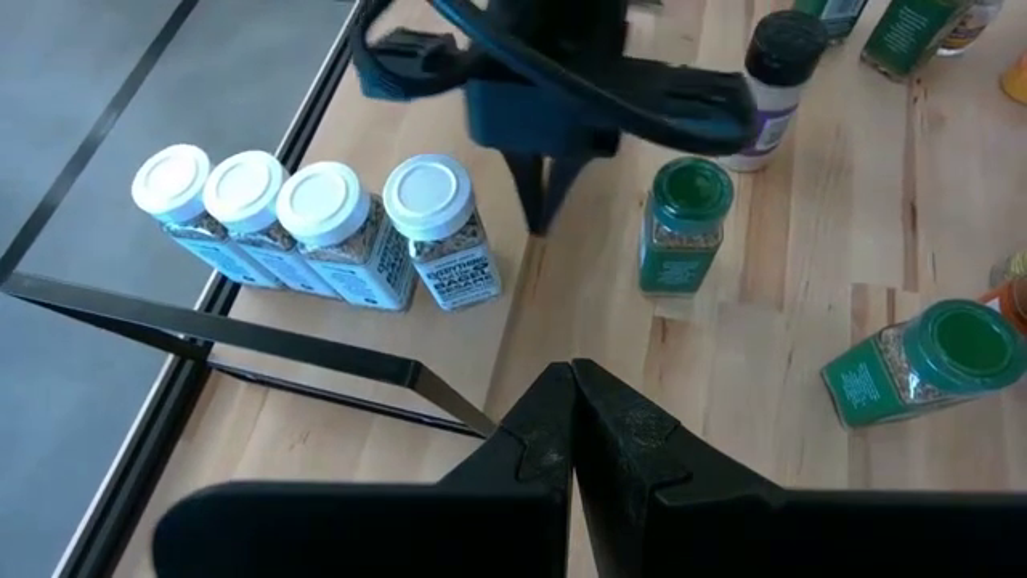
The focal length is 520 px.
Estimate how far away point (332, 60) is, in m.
0.491
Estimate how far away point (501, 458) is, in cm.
6.4
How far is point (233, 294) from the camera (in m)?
0.402
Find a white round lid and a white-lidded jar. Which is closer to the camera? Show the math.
White round lid: pixel (426, 195), depth ~ 25.3 cm
White-lidded jar: pixel (172, 174), depth ~ 28.2 cm
Comparison: 25.3 < 28.2
Closer: white round lid
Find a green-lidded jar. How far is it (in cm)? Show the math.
Position in the image: (694, 190)
Edges: (644, 218), (723, 239)
Apparent size = sqrt((723 - 644)**2 + (239 - 218)**2) = 82 px
True size ~ 4.7 cm
Depth = focal length * true size / apparent size = 520 * 4.7 / 82 = 29.8 cm
